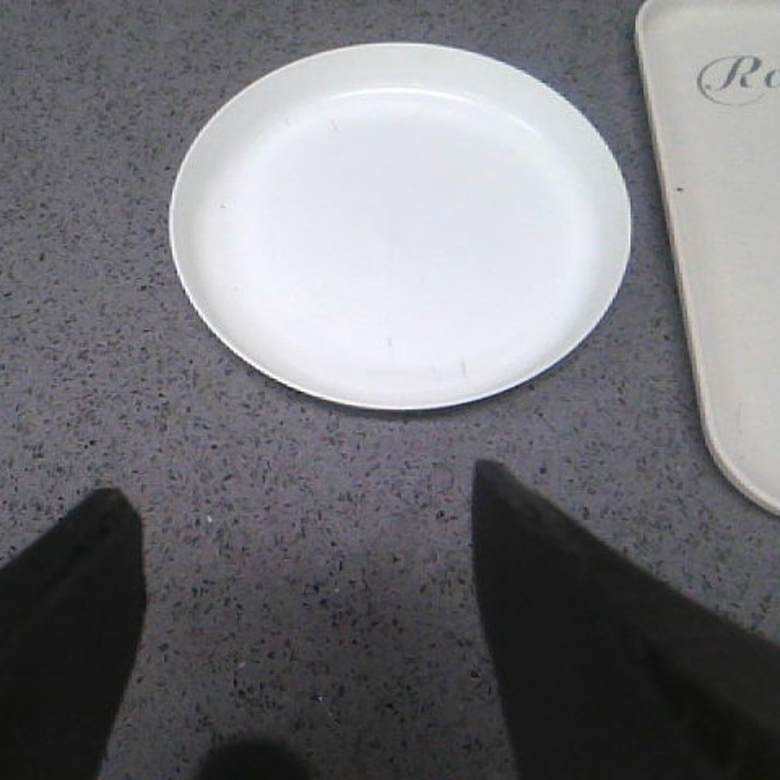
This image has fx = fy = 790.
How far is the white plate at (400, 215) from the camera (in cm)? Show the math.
Real span ≈ 18.3 cm
Edges: (171, 226), (629, 226)
Apparent span = 629 − 171 = 458 px
Depth = focal length × real span / apparent span = 790 × 18.3 / 458 = 31.6 cm
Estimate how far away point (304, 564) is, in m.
0.275
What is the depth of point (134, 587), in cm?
11.0
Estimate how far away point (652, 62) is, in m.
0.378
